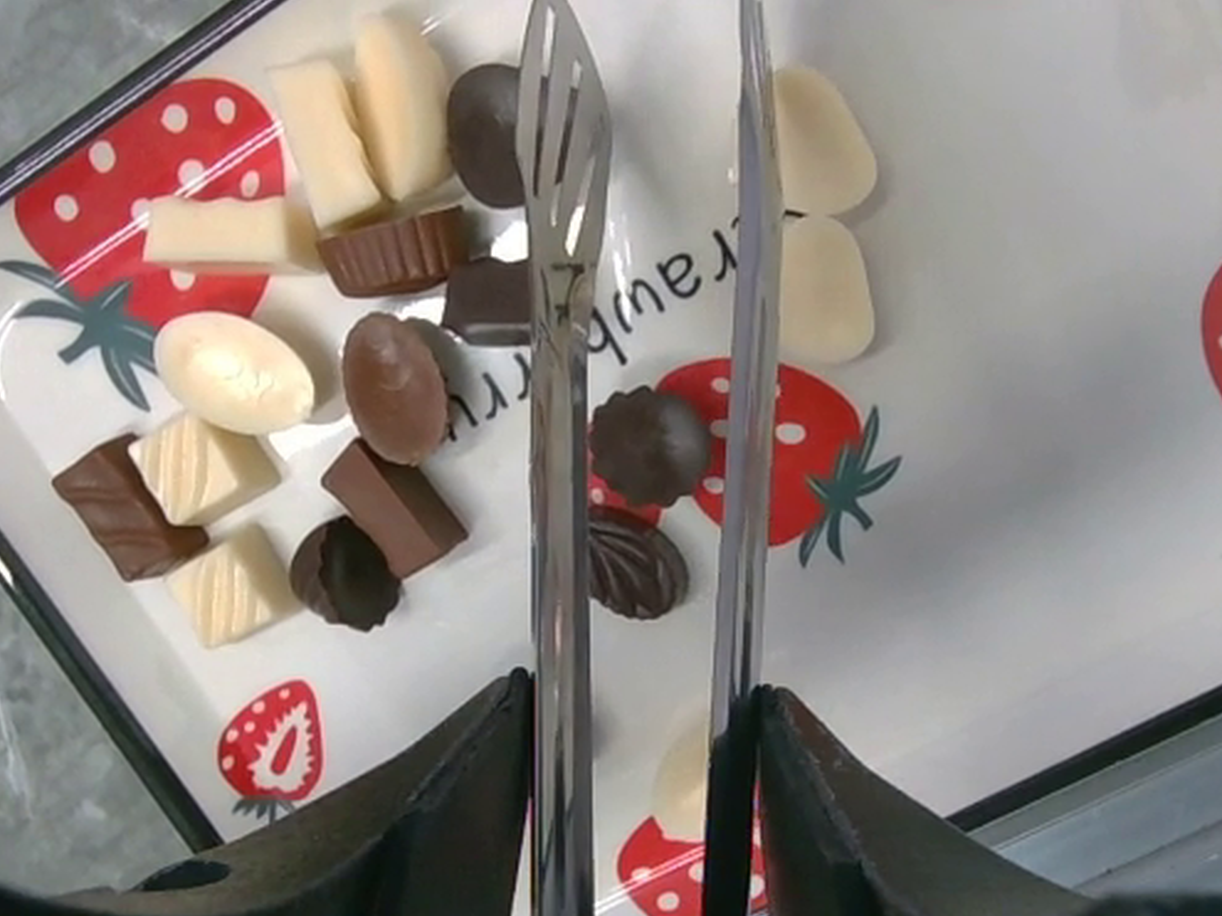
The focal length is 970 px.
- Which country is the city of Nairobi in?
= Nairobi is in Kenya.
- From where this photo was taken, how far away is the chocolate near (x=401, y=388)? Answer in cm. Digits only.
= 23.7
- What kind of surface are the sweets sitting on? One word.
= Tray
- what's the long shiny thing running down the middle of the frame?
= It's a pair of metal serving tongs, with a slotted end on the left arm.
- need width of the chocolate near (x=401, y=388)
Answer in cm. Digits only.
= 2.4
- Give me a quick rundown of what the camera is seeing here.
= A gripper is holding a pair of shiny metal tongs over a white tray printed with red strawberries. Dark, milk and white chocolate pieces in various shapes are spread on the tray, mostly toward the left. The right side of the tray is largely empty.
